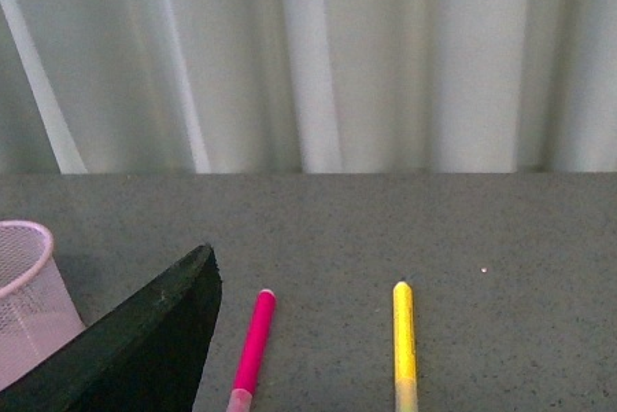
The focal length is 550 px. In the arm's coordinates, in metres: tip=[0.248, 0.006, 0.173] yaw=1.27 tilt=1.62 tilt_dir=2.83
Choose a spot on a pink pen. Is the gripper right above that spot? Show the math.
Pink pen: at (248, 363)
Spot straight below the gripper: below the picture
Error right in the picture ≈ -0.119 m
Error up in the picture ≈ 0.204 m
Picture right, in the arm's axes = (cos(yaw), sin(yaw)) = (cos(1.27), sin(1.27)) = (0.296, 0.955)
Picture up, in the arm's axes = (-sin(yaw), cos(yaw)) = (-0.955, 0.296)
Move = error right * picture right + error up * picture up = -0.119 * (0.296, 0.955) + 0.204 * (-0.955, 0.296) = (-0.230, -0.053) m
New position = tip + move = (0.248, 0.006) + (-0.230, -0.053) = (0.018, -0.047) m
Length of the move = sqrt((-0.230)^2 + (-0.053)^2) = 0.236 m
Lined up (within 0.02 m)? 0.236 >= 0.02, so no
